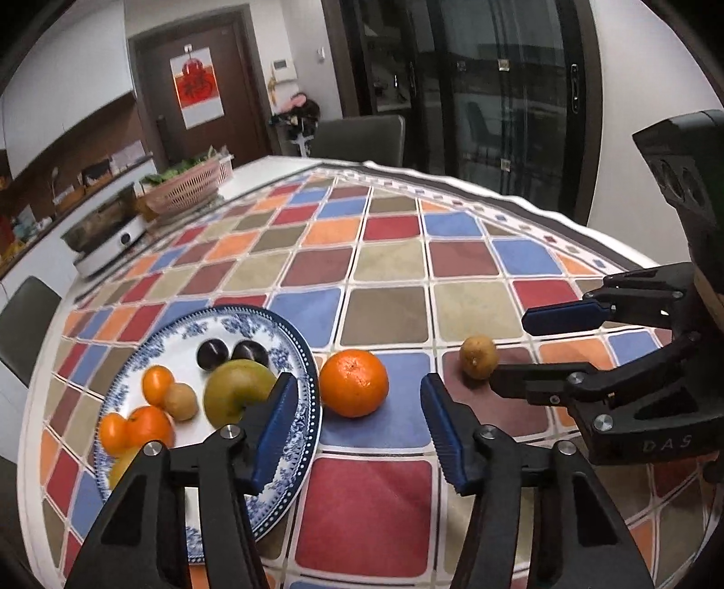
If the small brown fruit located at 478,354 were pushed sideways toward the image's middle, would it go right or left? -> left
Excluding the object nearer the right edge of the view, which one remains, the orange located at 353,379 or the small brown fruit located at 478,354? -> the orange
